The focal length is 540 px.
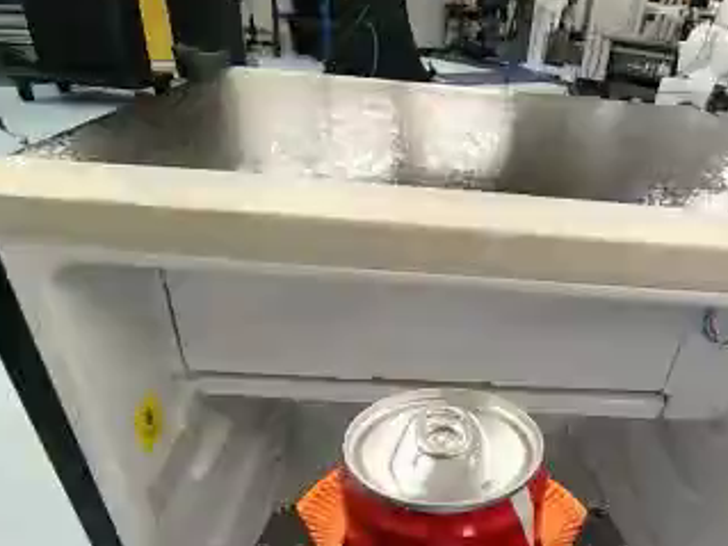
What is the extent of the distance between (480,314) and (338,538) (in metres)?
0.21

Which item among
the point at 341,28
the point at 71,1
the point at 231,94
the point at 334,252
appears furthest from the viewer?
the point at 341,28

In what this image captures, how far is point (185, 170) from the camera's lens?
298mm

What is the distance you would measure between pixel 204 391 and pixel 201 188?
7.97 inches

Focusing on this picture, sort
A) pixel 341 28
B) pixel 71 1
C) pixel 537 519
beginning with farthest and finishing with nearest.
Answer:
1. pixel 341 28
2. pixel 71 1
3. pixel 537 519

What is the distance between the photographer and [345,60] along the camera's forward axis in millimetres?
5684

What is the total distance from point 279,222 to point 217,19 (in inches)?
183.86

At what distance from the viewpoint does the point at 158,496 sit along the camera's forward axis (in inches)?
14.46

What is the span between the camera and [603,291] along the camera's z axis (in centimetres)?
23.5

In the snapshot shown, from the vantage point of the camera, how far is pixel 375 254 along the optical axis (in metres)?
0.25

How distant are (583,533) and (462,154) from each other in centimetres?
25.4

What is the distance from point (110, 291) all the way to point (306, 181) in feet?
0.41

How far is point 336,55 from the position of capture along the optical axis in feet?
19.14

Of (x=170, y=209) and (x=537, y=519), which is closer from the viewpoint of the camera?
(x=537, y=519)

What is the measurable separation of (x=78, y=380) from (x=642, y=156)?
361mm

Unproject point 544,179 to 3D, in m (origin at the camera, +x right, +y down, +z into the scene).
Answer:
(0.099, -0.050, 0.304)

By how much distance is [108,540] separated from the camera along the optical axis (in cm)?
35.9

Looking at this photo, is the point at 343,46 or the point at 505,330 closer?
the point at 505,330

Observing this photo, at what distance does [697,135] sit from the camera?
0.43m

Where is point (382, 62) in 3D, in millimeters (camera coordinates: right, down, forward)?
(212, -1917, 5727)

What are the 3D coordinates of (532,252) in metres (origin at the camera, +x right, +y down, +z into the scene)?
(0.073, -0.009, 0.235)

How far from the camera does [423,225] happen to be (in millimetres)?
241

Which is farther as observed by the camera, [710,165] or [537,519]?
[710,165]
